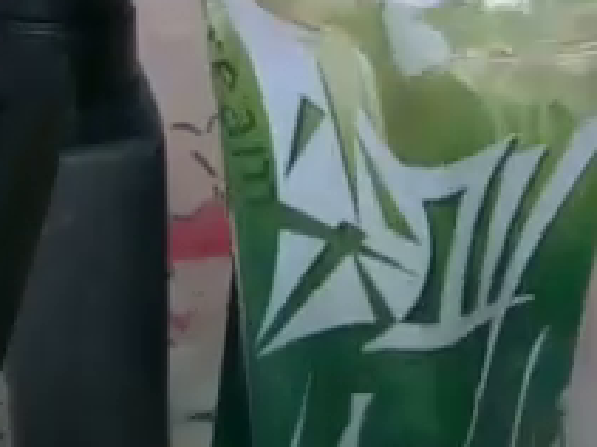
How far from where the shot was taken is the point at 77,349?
204 millimetres

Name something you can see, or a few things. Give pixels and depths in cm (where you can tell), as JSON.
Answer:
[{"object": "green label", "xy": [434, 168]}, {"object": "black pump bottle", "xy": [83, 281], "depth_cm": 19.5}]

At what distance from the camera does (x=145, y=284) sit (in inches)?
7.87

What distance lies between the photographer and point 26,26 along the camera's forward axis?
183mm

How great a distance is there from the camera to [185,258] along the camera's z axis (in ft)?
1.024

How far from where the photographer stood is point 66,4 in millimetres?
180

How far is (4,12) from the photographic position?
183mm

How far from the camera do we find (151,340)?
0.209 m

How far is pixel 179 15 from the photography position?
276 mm
